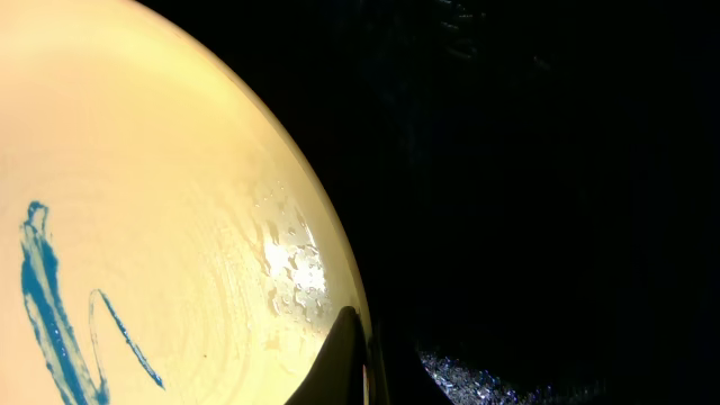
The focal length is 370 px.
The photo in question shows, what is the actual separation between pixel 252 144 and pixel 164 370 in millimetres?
79

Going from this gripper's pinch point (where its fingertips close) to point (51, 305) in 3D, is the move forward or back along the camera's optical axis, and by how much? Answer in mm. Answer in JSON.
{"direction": "forward", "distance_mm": 28}

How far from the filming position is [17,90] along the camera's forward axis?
11.9 centimetres

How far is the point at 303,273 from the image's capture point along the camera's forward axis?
9.9cm

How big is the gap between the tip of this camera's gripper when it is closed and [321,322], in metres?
0.011

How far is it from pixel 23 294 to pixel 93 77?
0.082 meters

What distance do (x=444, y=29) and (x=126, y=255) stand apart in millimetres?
111

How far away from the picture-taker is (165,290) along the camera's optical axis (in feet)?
0.358

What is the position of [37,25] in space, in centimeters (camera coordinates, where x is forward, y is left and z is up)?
(11.3, 9.9, 5.5)

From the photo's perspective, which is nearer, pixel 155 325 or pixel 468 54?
pixel 468 54

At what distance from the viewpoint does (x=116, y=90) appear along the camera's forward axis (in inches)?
4.25

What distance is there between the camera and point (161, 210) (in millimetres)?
107

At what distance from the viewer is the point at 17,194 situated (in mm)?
123

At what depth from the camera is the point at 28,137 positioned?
4.70 inches

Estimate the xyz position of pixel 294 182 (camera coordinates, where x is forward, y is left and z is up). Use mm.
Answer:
(97, 17, 5)

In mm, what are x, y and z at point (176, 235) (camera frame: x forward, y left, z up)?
(106, 53, -10)

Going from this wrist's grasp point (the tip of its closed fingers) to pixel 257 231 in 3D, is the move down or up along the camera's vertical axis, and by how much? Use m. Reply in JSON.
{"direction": "up", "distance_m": 0.026}

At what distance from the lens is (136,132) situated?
10.8 cm

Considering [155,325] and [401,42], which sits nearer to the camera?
[401,42]

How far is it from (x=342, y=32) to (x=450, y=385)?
99mm

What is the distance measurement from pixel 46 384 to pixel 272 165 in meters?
0.123

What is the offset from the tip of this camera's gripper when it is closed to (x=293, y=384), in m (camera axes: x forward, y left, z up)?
(0.011, 0.018, -0.019)

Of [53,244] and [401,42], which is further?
[53,244]

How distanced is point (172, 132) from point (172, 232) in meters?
0.029

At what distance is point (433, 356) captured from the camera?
3.92 inches
